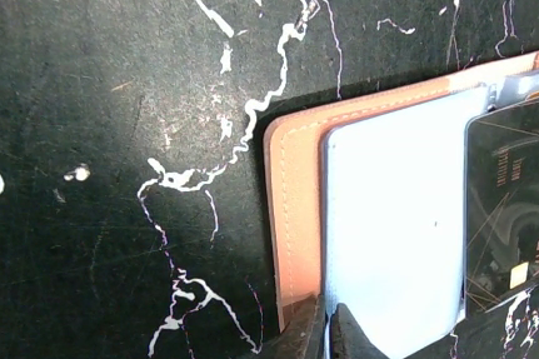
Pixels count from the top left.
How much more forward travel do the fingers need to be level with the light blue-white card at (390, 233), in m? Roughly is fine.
~0.02 m

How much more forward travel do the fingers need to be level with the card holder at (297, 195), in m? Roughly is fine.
~0.01 m

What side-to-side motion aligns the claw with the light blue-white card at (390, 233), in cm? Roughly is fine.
right by 2 cm

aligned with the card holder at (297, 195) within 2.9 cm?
no

